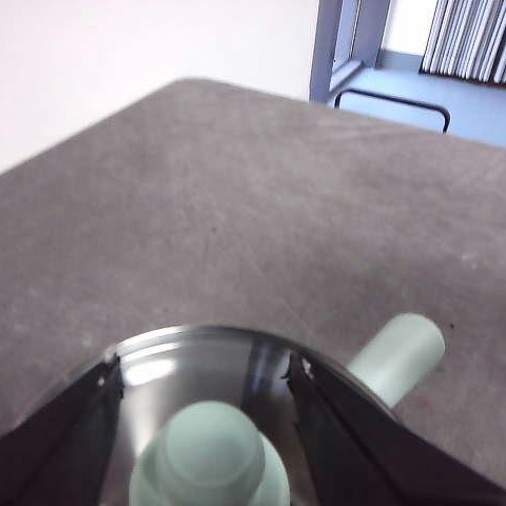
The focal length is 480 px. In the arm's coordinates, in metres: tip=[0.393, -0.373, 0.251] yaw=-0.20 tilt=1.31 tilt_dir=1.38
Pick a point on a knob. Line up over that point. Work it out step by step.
Knob: at (210, 459)
Spot straight below the gripper: (217, 434)
Error right in the image: about -0.002 m
Error up in the image: about -0.007 m
Image right, in the arm's axes = (cos(yaw), sin(yaw)) = (cos(-0.20), sin(-0.20)) = (0.980, -0.199)
Image up, in the arm's axes = (-sin(yaw), cos(yaw)) = (0.199, 0.980)
Move = error right * image right + error up * image up = -0.002 * (0.980, -0.199) + (-0.007) * (0.199, 0.980) = (-0.003, -0.006) m
New position = tip + move = (0.393, -0.373) + (-0.003, -0.006) = (0.390, -0.379) m
Distance to move = sqrt((-0.003)^2 + (-0.006)^2) = 0.007 m
Lined up before the move (within 0.02 m)? 0.007 < 0.02, so yes
